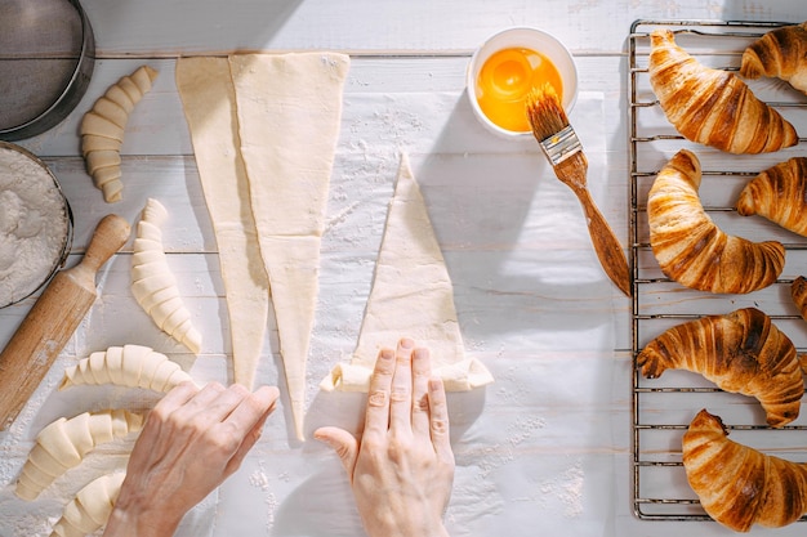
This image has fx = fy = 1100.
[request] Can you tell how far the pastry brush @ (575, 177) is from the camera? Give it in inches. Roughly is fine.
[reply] 36
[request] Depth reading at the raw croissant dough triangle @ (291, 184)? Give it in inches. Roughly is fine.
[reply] 37
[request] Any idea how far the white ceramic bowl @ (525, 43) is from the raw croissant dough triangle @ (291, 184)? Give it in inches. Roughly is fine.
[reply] 9
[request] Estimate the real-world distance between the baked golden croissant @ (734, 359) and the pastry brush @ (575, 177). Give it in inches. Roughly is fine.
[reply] 8
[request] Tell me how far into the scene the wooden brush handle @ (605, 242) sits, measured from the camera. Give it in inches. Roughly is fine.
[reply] 37
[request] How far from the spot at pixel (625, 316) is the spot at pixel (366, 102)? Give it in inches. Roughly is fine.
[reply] 12
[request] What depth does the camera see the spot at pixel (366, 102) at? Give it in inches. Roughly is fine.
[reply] 38
